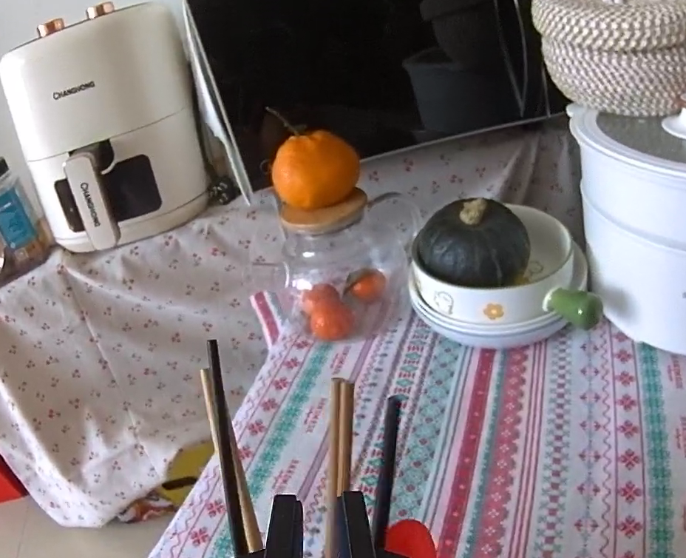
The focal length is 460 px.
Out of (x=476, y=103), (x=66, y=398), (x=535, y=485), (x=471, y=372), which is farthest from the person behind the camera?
(x=66, y=398)

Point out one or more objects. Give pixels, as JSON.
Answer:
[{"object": "black chopstick", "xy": [388, 462]}]

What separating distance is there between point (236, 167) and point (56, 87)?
24.3 centimetres

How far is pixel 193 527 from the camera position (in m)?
0.387

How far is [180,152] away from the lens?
0.660 m

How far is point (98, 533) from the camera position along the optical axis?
774 mm

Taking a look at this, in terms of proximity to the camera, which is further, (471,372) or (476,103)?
(476,103)

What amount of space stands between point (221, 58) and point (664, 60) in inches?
16.73

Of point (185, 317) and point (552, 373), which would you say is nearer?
point (552, 373)

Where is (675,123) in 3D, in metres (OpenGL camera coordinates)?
(0.285, 0.144, -0.397)

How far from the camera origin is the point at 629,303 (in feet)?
1.419

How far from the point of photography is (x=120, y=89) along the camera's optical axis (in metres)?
0.586

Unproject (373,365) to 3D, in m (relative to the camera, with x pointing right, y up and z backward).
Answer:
(0.029, -0.080, -0.506)

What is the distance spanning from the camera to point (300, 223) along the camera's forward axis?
513 mm

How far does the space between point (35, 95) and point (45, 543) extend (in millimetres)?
729

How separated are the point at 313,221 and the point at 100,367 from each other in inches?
16.12

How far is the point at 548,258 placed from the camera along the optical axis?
479mm

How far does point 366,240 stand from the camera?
53.0 centimetres
